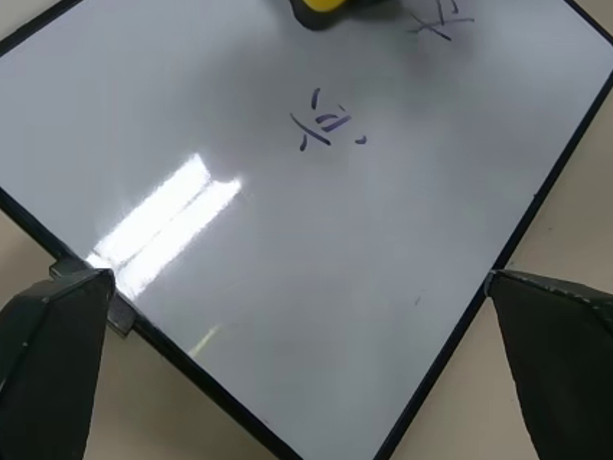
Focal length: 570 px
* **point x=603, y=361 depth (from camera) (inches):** 3
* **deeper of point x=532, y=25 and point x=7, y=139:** point x=532, y=25
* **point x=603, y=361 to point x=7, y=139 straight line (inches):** 7
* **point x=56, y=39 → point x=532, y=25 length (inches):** 9
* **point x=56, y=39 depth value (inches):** 7
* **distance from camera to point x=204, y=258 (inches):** 7
